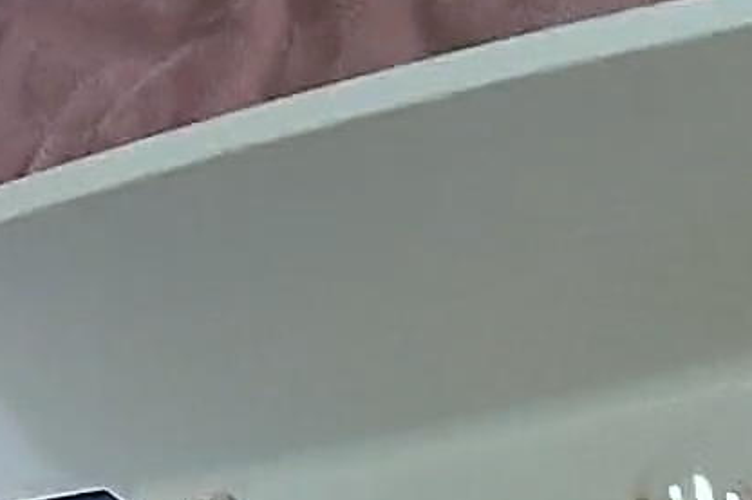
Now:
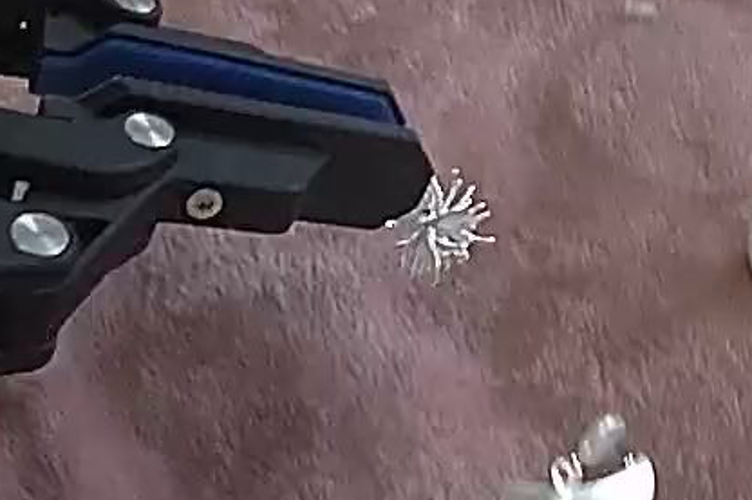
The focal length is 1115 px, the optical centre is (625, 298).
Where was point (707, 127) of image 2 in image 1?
out of view
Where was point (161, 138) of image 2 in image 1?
moved
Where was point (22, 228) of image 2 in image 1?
moved
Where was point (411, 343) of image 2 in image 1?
out of view
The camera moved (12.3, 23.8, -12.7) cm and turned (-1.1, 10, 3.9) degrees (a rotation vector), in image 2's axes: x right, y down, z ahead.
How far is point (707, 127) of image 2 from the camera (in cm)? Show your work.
Same point in image 1: out of view, so can't triangulate
Estimated depth ~ 22.7 cm
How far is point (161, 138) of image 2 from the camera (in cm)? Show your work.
Same point in image 1: it moved, so can't triangulate
Estimated depth ~ 13.6 cm
